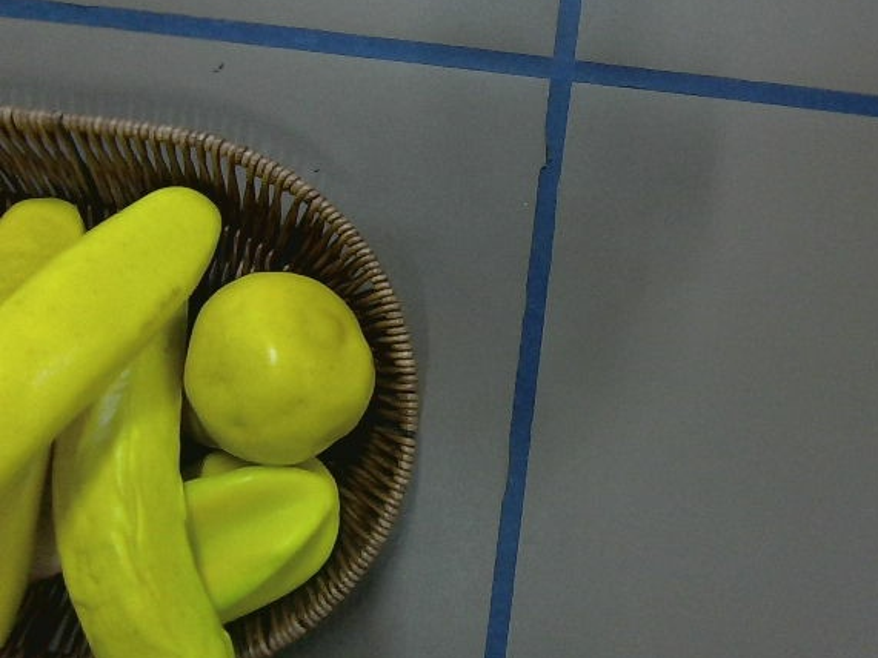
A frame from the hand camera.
### Is the width of the yellow-green fruit at [279, 368] smaller than 90 millimeters?
yes

### I need the round wicker basket at [97, 163] at the yellow-green fruit at [279, 368]. Do I move it left or right in the picture?
right

### Which direction, right or left, gets the banana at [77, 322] over to the yellow-green fruit at [279, 368]?
right

### Judging by the image, which way, down or up, should the yellow-green fruit at [279, 368] go to reach the round wicker basket at [97, 163]?
up

### in the picture, is the banana down or up relative to the round wicker basket at [97, 163]?
down

